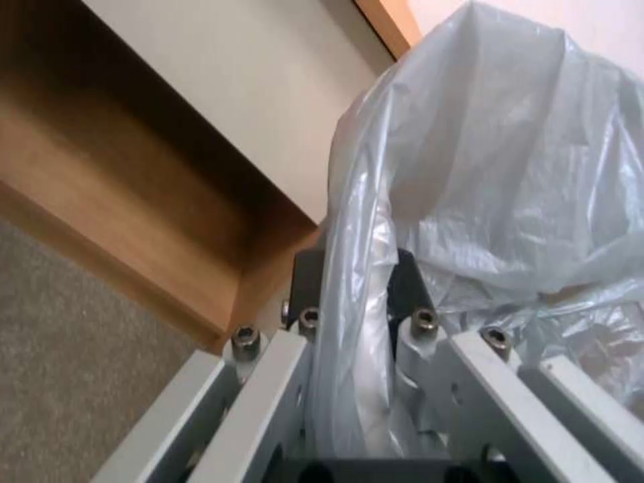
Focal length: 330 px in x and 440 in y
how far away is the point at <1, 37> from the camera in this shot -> roughly 38.0 cm
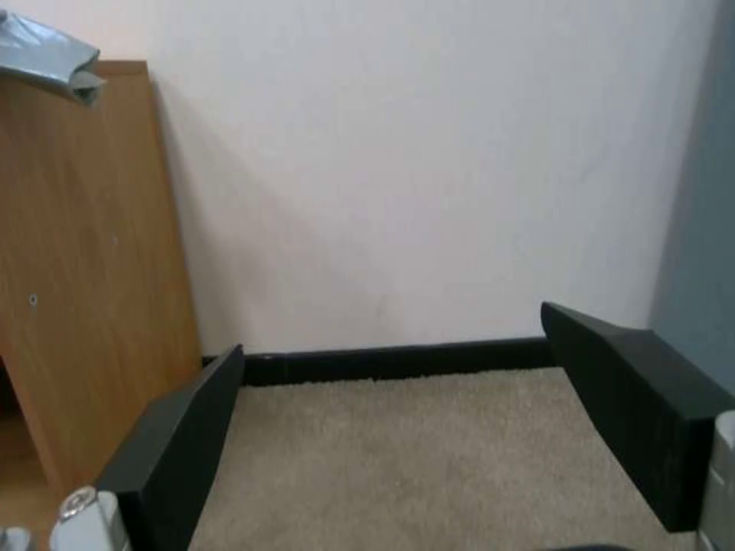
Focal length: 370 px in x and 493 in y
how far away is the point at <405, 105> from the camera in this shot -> roughly 56.5 cm
